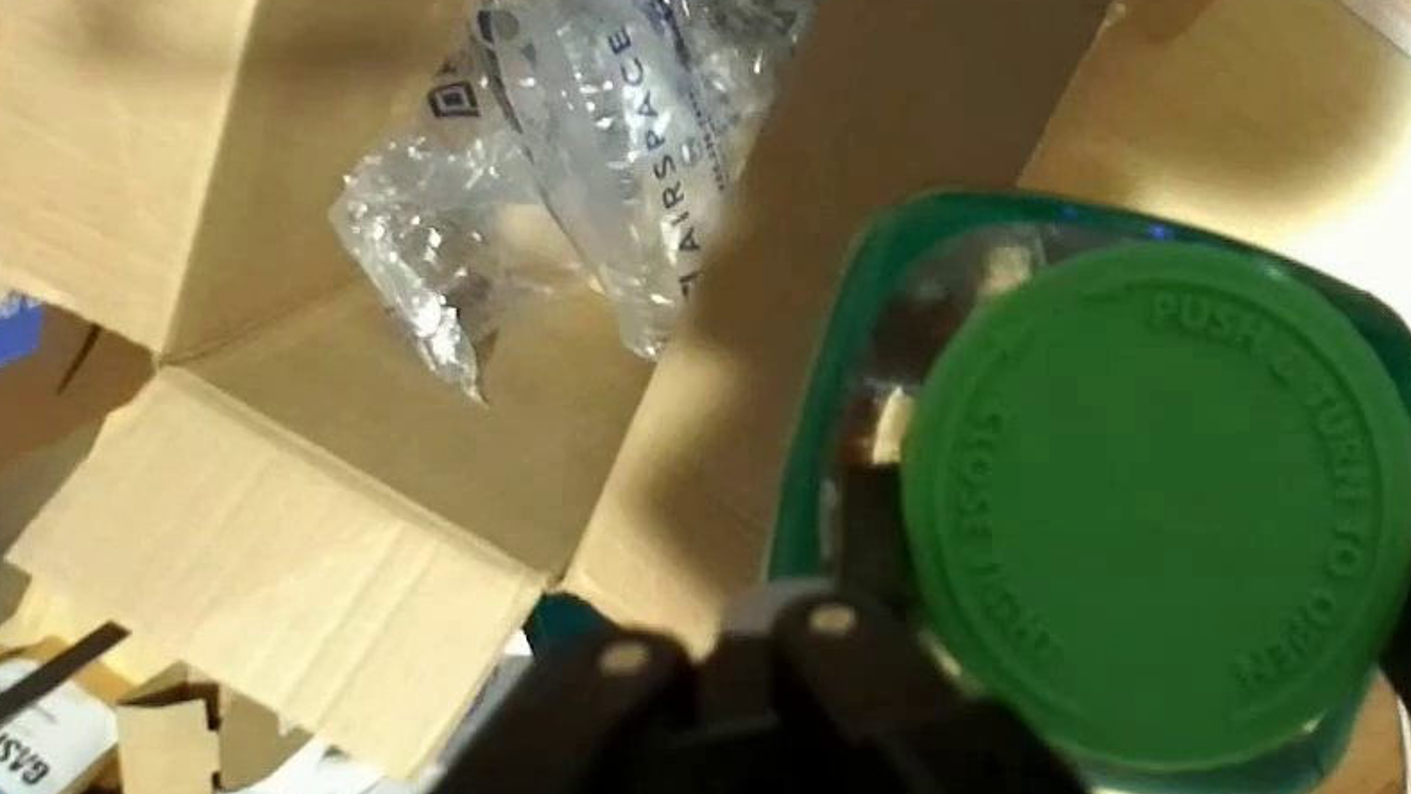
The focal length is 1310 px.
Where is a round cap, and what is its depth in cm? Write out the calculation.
Location: (1164, 499)
Endpoints: (914, 405), (1395, 619)
Size in the image = √((1395 - 914)² + (619 - 405)²) = 526 px
Physical size ≈ 5.6 cm
Depth = focal length · physical size / size in the image = 1310 · 5.6 / 526 = 13.9 cm
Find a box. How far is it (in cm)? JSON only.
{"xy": [271, 560], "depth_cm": 45.9}
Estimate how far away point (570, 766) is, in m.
0.10
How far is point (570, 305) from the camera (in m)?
0.62
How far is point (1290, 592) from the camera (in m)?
0.14
